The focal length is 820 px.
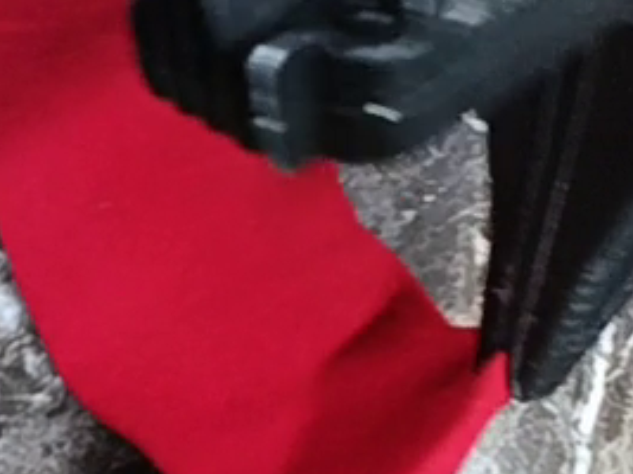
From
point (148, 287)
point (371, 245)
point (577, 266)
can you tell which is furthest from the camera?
point (371, 245)

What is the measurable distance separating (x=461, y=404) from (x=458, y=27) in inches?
3.76

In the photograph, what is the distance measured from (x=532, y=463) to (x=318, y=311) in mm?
70

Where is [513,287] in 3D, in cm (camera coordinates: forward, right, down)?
(13.9, 3.4, 0.9)

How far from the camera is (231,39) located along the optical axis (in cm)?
6.3

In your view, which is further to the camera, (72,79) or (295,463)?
(72,79)

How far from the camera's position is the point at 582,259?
0.126 m

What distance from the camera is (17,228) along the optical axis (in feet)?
0.505

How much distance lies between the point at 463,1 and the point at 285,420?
10.9 cm

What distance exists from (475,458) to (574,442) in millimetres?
34

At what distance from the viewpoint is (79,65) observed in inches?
6.62

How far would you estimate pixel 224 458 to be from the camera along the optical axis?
145 millimetres

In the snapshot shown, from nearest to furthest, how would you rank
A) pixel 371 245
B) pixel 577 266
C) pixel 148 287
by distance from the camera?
pixel 577 266 < pixel 148 287 < pixel 371 245

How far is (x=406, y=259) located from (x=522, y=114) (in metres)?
0.076

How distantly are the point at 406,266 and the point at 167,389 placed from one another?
7.1cm

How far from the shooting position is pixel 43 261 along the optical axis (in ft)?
0.506

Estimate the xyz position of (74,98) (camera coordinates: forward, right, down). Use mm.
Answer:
(166, -51, -29)

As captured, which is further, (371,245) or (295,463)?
(371,245)

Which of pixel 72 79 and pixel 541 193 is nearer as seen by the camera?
pixel 541 193

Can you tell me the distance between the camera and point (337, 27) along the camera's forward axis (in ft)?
0.200

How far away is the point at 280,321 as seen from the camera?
0.167 m

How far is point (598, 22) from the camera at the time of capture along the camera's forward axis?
0.253ft

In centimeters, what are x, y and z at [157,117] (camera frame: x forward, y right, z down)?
(17.2, -3.4, -2.6)
